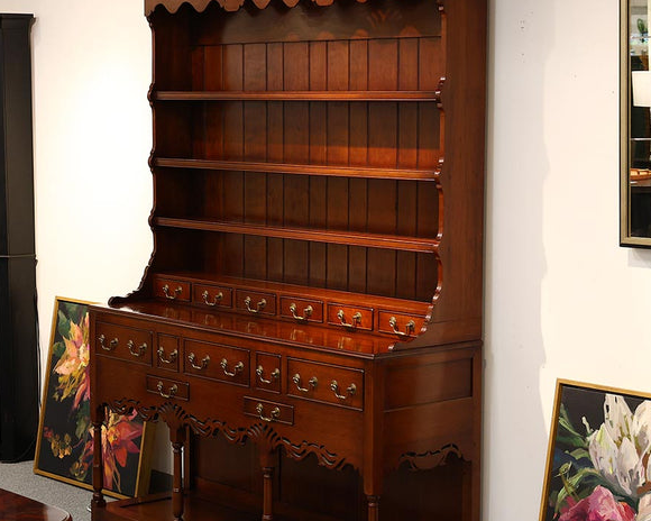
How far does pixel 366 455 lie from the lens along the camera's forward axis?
405 cm

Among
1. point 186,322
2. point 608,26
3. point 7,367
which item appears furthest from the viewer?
point 7,367

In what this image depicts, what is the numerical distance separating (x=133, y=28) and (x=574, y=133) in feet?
7.57

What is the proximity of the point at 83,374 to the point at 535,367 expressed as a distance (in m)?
2.45

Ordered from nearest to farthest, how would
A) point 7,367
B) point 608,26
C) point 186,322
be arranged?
point 608,26, point 186,322, point 7,367

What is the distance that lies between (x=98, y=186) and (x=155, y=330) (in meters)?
1.28

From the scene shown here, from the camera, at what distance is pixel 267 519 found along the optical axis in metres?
4.46

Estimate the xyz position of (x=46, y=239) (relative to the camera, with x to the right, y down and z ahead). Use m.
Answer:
(-1.35, -0.10, 6.17)

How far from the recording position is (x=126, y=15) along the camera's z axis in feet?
18.4

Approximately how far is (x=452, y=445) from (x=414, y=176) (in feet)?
3.01

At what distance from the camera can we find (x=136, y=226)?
18.6ft

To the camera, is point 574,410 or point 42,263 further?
point 42,263

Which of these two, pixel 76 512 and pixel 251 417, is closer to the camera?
pixel 251 417

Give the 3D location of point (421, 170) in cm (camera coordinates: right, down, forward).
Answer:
(32, -30, 431)

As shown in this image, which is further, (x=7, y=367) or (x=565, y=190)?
(x=7, y=367)

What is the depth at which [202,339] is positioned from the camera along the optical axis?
4607 millimetres

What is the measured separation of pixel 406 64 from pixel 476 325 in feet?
3.06

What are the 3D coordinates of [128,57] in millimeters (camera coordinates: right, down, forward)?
(-871, -896, 5636)

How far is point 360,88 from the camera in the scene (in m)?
4.59

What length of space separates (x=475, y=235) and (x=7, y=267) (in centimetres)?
270

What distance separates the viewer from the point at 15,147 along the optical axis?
6.09 meters

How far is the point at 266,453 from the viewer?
439 cm

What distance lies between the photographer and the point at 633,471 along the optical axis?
12.8ft
